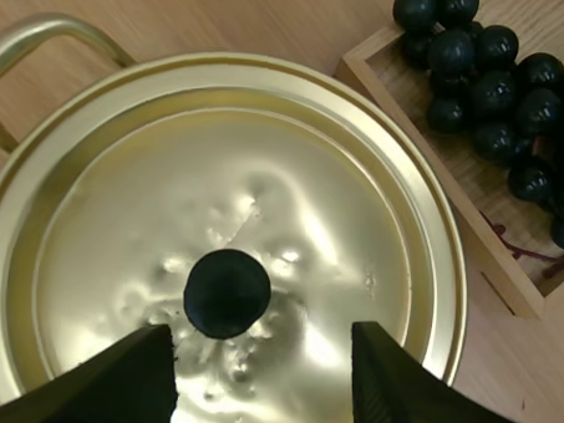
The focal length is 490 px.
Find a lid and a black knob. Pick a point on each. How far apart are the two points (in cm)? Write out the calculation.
Lid: at (284, 178), depth ≈ 17.4 cm
Black knob: at (227, 292), depth ≈ 14.4 cm
Offset across the image ≈ 4.0 cm
Depth offset = 17.4 − 14.4 = 3.0 cm
Distance = √(offset across the image² + depth offset²) = √(4.0² + 3.0²) = 5.0 cm
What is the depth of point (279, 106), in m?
0.176
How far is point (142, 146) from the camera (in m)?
0.170
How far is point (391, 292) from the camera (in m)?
0.178
